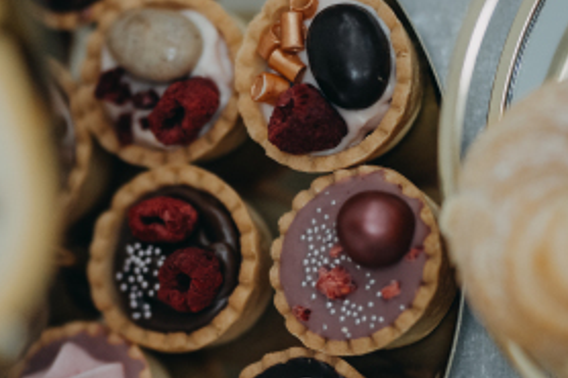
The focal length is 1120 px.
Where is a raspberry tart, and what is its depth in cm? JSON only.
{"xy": [178, 262], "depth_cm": 30.9}
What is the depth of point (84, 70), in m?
0.33
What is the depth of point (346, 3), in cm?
30.6
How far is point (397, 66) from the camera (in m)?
0.30
